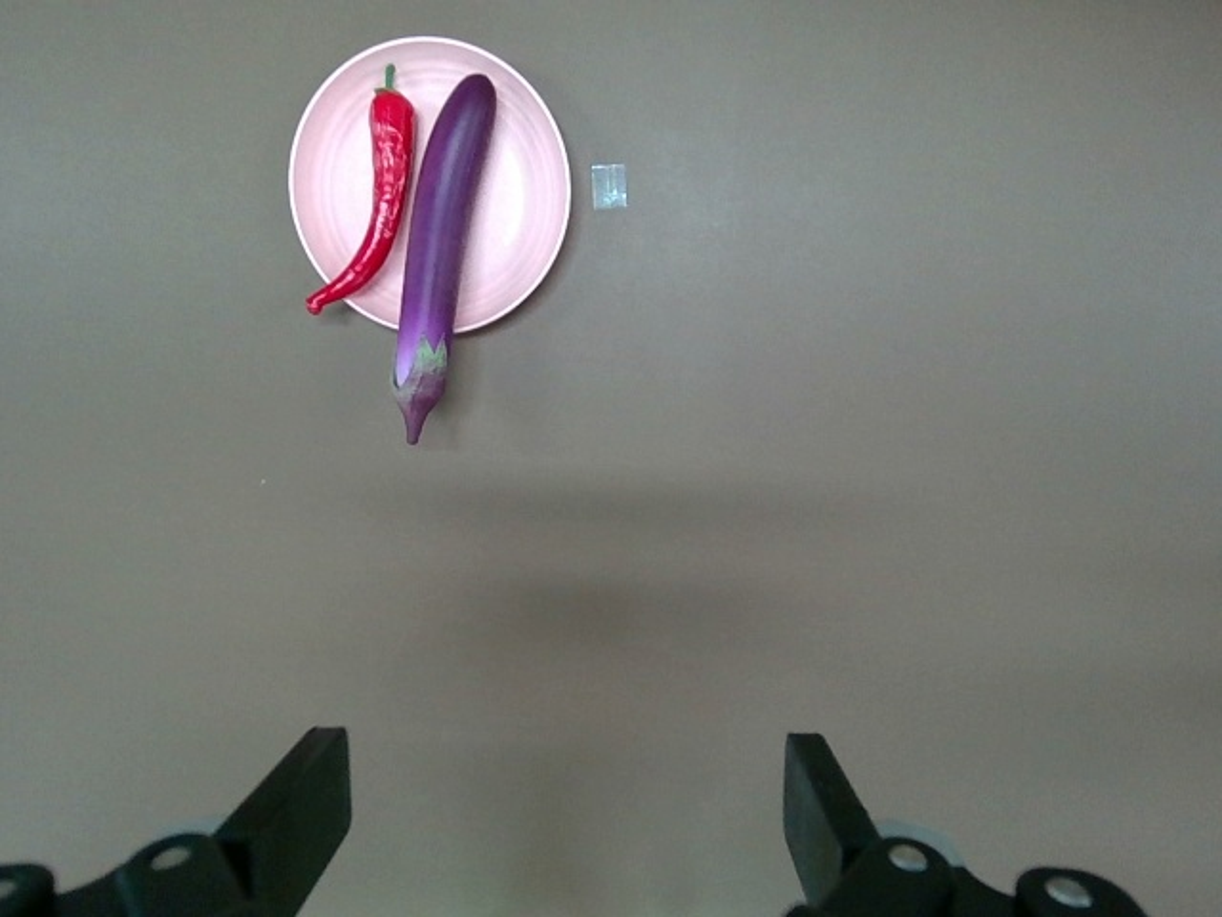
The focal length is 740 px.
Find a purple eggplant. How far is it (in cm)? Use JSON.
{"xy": [447, 182], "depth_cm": 49.2}
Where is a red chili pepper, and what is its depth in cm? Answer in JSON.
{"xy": [392, 115], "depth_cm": 50.1}
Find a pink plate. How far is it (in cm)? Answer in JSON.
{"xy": [520, 220], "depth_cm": 52.7}
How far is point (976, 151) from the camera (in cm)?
51.2
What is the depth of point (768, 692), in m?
0.589
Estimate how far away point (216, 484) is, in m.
0.577
